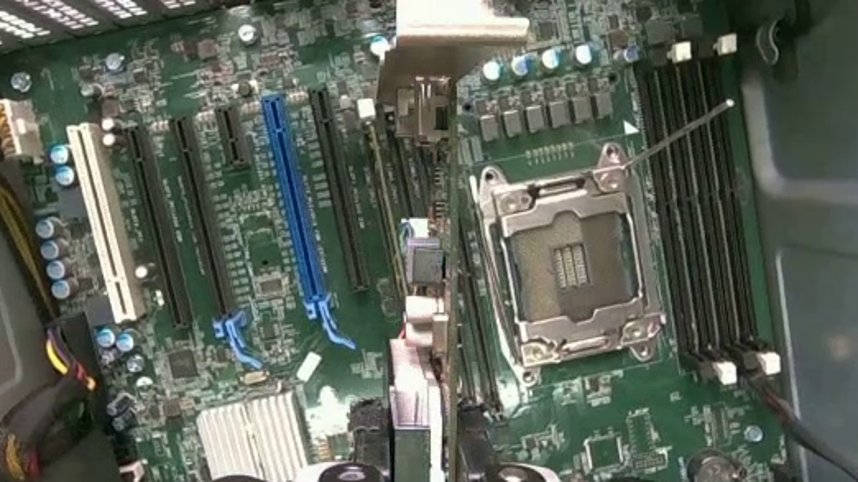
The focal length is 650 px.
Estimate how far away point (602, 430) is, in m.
0.305
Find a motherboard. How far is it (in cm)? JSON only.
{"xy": [227, 160], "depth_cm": 28.0}
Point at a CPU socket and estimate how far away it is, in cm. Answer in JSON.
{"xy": [567, 242], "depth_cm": 29.2}
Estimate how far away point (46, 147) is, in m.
0.281
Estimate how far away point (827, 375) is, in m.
0.275
